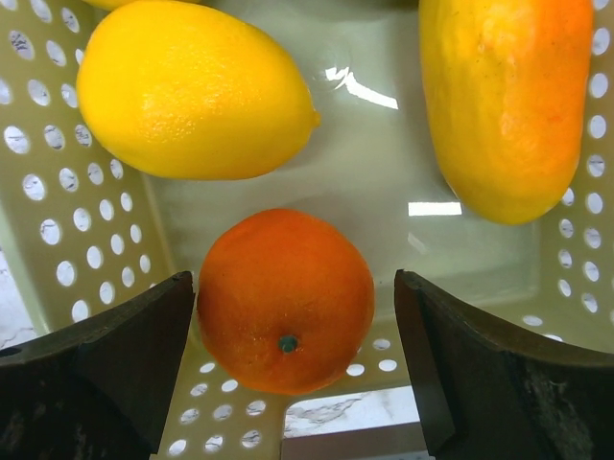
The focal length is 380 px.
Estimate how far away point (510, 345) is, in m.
0.075
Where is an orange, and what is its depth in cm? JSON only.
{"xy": [286, 301], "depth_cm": 12.5}
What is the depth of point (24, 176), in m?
0.114
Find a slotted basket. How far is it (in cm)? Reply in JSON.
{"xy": [94, 230], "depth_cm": 14.2}
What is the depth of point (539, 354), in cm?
6.7
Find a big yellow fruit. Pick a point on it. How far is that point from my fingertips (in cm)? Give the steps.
Where the fingertips would meet: at (295, 282), depth ≈ 14.9 cm
Big yellow fruit: at (190, 95), depth ≈ 11.6 cm
Ahead = object depth − fingertip depth = 11.6 − 14.9 = -3.3 cm
Right of the fingertips ≈ -3.1 cm
Down from the fingertips ≈ -6.2 cm
Total distance = √(ahead² + right² + down²) = √((-3.3)² + (-3.1)² + (-6.2)²) = 7.7 cm
